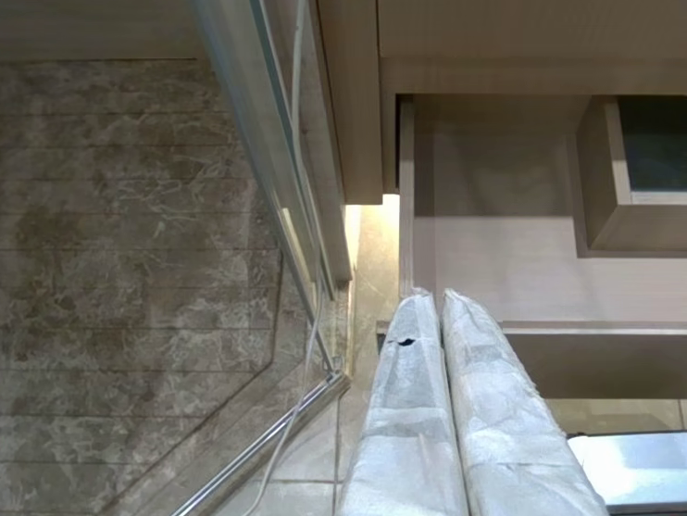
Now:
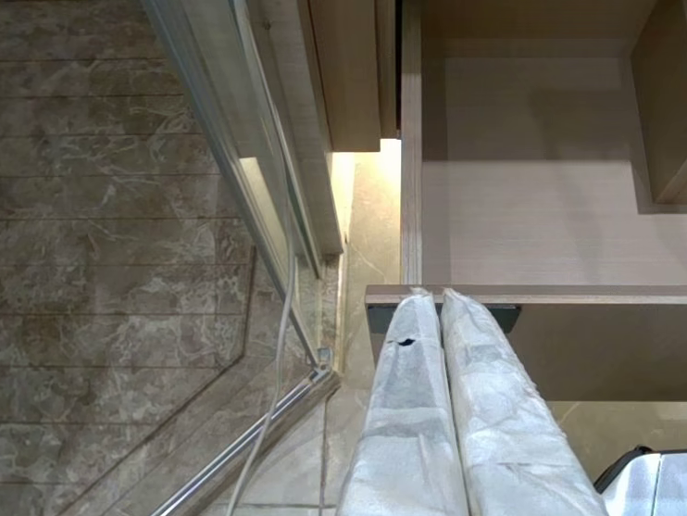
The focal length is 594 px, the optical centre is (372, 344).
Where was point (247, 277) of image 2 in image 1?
[274, 298]
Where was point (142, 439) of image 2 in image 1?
[192, 429]
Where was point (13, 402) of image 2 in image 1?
[87, 399]
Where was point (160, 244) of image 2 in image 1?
[203, 270]
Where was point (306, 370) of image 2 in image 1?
[324, 373]
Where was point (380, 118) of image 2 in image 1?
[383, 179]
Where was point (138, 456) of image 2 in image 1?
[189, 442]
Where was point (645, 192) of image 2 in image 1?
[583, 241]
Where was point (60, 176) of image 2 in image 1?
[118, 213]
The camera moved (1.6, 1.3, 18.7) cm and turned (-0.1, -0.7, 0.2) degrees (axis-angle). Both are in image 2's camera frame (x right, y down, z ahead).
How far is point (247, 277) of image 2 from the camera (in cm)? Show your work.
In image 1: (274, 298)
Lens distortion: small
Corrected for the turn = (274, 298) rotated by (0.1, 0.7, -0.2) degrees = (281, 297)
Shift in x = 281 − 247 = 34 px
Pixels from centre = 281 − 372 = -91 px
Depth = (focal length × move right − pixels from centre × move ahead) ÷ shift = (594 × 1.6 − (-91) × 18.7) ÷ 34 = (950.4 − (-1701.7)) ÷ 34 = 2652.1 ÷ 34 = 78.0 cm
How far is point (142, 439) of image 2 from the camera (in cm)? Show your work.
In image 1: (192, 429)
Lens distortion: small
Corrected for the turn = (192, 429) rotated by (0.1, 0.7, -0.2) degrees = (200, 428)
Shift in x = 200 − 142 = 58 px
Pixels from centre = 200 − 372 = -172 px
Depth = (focal length × move right − pixels from centre × move ahead) ÷ shift = (594 × 1.6 − (-172) × 18.7) ÷ 58 = (950.4 − (-3216.4)) ÷ 58 = 4166.8 ÷ 58 = 71.8 cm
